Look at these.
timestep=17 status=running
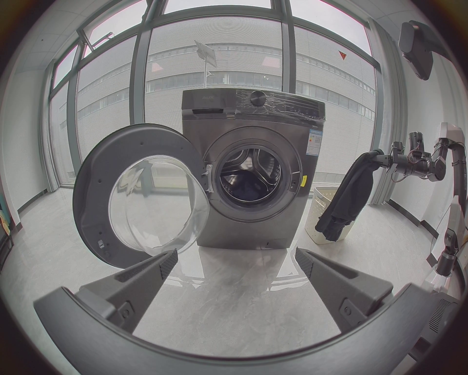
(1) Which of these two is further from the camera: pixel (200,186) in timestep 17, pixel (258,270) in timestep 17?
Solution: As for pixel (200,186) in timestep 17 and pixel (258,270) in timestep 17, the farther away is pixel (258,270) in timestep 17.
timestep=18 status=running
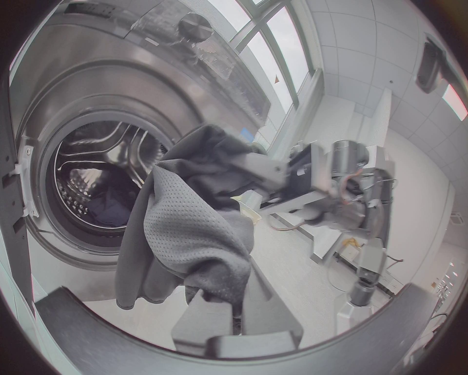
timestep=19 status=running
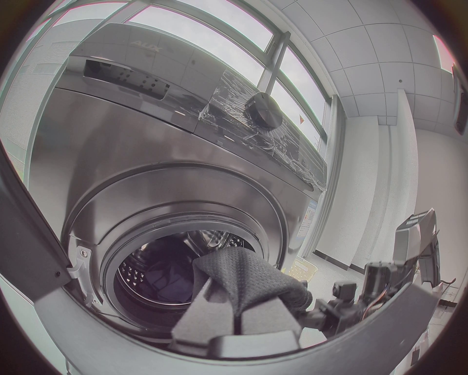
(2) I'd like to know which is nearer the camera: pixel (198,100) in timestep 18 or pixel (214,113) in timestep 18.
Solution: Depth-wise, of pixel (198,100) in timestep 18 and pixel (214,113) in timestep 18, the nearer is pixel (198,100) in timestep 18.
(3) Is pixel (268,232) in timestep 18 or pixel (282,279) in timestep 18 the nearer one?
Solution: Checking pixel (268,232) in timestep 18 against pixel (282,279) in timestep 18, the one with less depth is pixel (282,279) in timestep 18.
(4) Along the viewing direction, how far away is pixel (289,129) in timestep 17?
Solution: The distance from the camera to pixel (289,129) in timestep 17 comes out to 441 millimeters.
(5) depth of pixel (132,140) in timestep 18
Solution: The distance between the lens and pixel (132,140) in timestep 18 is 353 millimeters.
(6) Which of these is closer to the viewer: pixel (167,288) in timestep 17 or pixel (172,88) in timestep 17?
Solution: In the depth comparison of pixel (167,288) in timestep 17 and pixel (172,88) in timestep 17, the closer one is pixel (167,288) in timestep 17.
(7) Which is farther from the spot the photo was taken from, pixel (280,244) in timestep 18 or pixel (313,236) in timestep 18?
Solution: As for pixel (280,244) in timestep 18 and pixel (313,236) in timestep 18, the farther away is pixel (313,236) in timestep 18.
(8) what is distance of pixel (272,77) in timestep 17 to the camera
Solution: Pixel (272,77) in timestep 17 is at a depth of 906 millimeters.
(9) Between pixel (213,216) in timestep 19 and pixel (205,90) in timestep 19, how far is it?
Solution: The vector from pixel (205,90) in timestep 19 to pixel (213,216) in timestep 19 has a length of 159 millimeters.
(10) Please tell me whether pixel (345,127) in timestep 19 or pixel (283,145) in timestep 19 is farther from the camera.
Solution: Comparing how far pixel (345,127) in timestep 19 and pixel (283,145) in timestep 19 are from the camera, the farther is pixel (345,127) in timestep 19.
